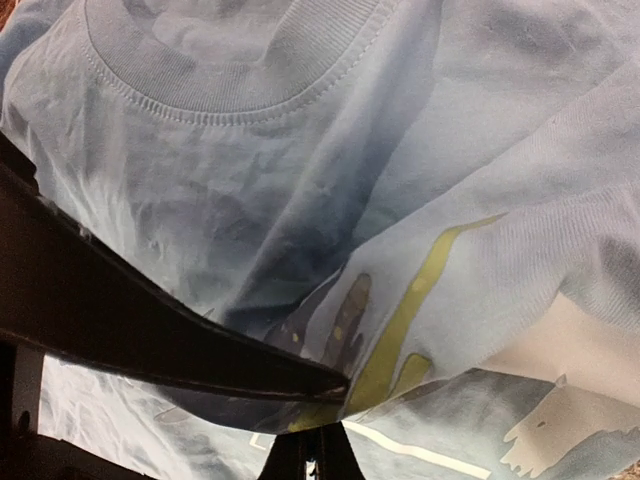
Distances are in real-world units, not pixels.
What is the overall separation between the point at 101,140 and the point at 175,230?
56 millimetres

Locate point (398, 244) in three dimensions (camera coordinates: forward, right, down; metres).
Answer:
(0.083, 0.022, 0.001)

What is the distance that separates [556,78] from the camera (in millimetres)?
75

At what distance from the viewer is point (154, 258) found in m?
0.126

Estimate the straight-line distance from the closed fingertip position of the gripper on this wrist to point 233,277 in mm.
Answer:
53

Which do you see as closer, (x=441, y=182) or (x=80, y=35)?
(x=441, y=182)

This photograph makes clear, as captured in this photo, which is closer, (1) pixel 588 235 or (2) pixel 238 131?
(1) pixel 588 235

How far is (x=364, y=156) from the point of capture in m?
0.097

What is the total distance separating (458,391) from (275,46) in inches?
5.00

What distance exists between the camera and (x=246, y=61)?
10.7cm

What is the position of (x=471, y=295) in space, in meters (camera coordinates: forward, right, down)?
(0.069, 0.035, 0.012)

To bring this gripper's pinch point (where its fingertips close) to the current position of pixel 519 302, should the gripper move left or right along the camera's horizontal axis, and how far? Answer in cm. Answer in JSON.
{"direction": "right", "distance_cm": 4.4}

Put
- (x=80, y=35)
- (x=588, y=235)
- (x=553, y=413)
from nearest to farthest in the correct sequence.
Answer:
1. (x=588, y=235)
2. (x=553, y=413)
3. (x=80, y=35)

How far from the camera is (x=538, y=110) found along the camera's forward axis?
0.077 meters

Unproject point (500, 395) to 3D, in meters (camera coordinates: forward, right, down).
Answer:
(0.090, 0.060, 0.049)

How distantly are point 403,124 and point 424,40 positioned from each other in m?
0.027

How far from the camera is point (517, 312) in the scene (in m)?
0.063

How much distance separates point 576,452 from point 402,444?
0.068 m

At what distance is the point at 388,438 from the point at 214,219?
10.1 centimetres

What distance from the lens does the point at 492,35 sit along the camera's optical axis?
79 millimetres

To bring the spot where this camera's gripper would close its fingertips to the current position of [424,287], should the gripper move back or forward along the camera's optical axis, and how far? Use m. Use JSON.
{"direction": "back", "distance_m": 0.020}

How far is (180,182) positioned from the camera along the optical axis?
0.379 ft

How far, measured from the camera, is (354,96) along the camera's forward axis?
0.094m

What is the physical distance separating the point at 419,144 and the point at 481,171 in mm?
21

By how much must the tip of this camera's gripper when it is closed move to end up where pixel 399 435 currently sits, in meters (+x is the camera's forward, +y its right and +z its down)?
(0.013, 0.031, 0.018)

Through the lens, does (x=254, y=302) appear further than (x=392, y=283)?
Yes

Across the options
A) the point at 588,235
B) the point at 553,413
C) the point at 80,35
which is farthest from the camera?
the point at 80,35
